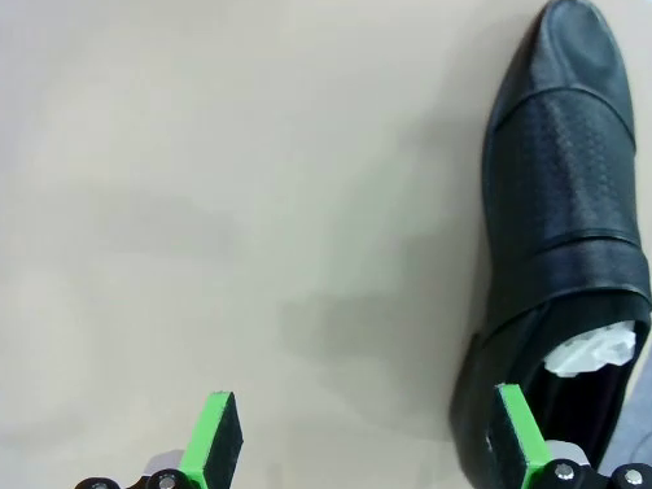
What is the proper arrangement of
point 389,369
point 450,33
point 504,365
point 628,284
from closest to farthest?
point 628,284, point 504,365, point 450,33, point 389,369

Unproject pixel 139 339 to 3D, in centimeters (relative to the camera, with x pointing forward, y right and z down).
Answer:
(25.8, -11.1, 5.4)

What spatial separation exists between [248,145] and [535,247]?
0.15 metres

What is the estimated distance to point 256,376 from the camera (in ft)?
0.86

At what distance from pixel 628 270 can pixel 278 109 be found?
183mm

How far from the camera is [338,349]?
258mm

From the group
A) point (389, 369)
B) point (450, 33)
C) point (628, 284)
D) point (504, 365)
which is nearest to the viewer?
point (628, 284)

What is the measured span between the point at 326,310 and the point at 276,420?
7.6 cm

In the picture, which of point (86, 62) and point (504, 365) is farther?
point (86, 62)

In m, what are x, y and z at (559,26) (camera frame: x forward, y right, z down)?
(0.201, 0.117, -0.113)

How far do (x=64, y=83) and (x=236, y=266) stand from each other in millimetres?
151

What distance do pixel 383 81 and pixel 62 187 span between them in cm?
19.1

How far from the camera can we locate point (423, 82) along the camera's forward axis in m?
0.23

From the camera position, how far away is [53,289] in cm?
25.4

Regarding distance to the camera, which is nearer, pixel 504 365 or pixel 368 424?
pixel 504 365

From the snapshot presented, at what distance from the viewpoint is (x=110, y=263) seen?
251 mm

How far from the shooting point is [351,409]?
0.26 meters

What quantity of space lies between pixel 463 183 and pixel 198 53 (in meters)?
0.16

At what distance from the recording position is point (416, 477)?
0.27m

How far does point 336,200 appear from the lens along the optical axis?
0.804ft

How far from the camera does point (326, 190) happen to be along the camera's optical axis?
24.4cm

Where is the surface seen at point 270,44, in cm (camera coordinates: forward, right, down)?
(23.3, -3.1, -10.6)

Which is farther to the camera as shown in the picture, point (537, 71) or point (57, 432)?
point (57, 432)
